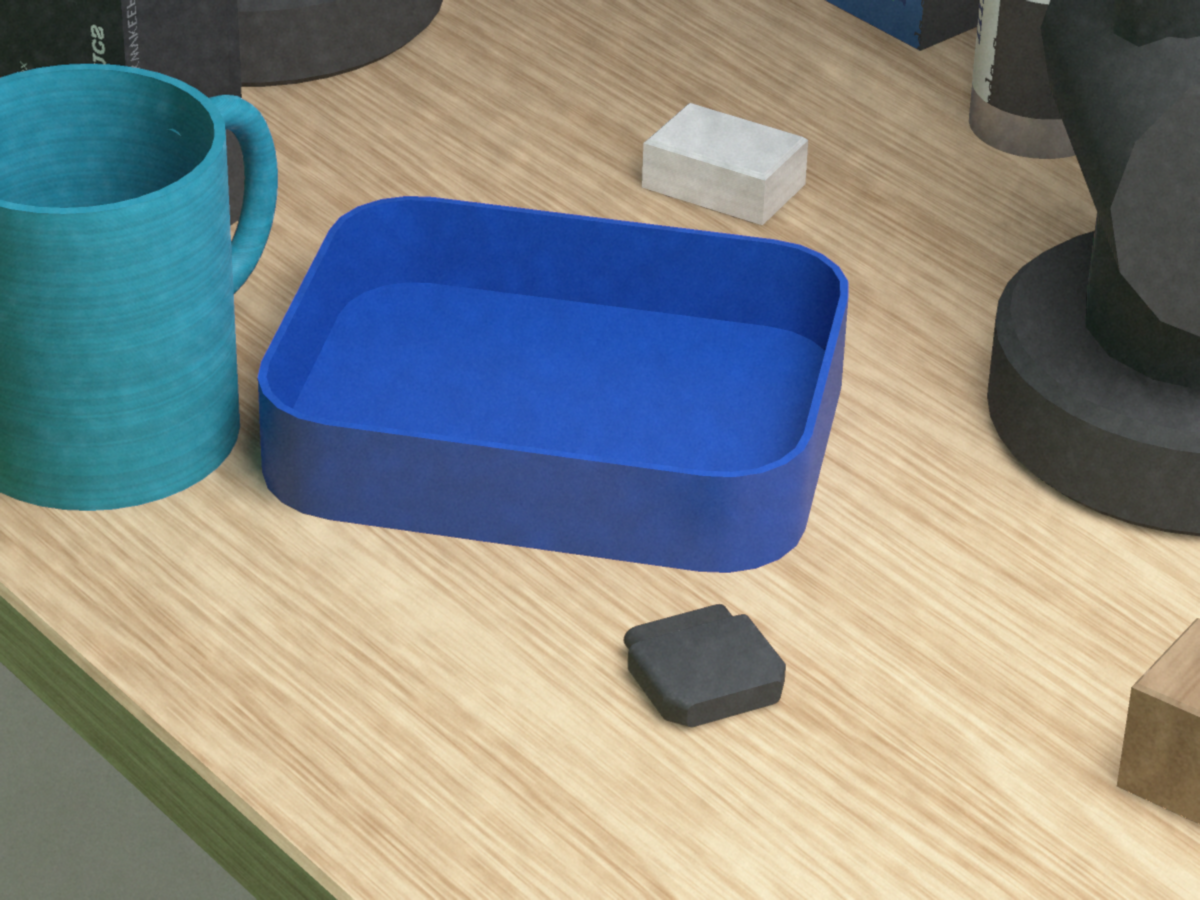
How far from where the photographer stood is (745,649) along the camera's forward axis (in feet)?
2.864

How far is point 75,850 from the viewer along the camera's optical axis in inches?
76.31

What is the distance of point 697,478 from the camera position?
89.8 cm

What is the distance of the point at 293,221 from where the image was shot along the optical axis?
1.061 m

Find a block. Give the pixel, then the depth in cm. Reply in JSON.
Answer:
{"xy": [724, 164], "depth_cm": 105.9}

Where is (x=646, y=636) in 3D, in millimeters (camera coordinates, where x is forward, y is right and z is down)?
(879, 12, 49)

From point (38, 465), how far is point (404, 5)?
28.1 centimetres

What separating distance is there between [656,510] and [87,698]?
0.161 meters

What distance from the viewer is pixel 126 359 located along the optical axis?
90.7 centimetres

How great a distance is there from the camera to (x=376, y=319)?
1010 millimetres

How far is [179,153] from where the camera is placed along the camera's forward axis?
37.25 inches

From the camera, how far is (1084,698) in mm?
876

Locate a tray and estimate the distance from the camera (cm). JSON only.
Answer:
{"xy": [557, 378], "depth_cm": 98.7}

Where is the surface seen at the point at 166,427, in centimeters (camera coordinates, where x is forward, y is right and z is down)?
(92.6, -12.1, -0.6)

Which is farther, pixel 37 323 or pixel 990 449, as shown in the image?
pixel 990 449

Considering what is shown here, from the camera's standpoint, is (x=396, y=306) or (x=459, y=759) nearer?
(x=459, y=759)

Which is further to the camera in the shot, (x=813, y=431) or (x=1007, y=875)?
(x=813, y=431)

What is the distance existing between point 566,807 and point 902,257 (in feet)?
0.927

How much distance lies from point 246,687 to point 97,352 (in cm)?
10.4
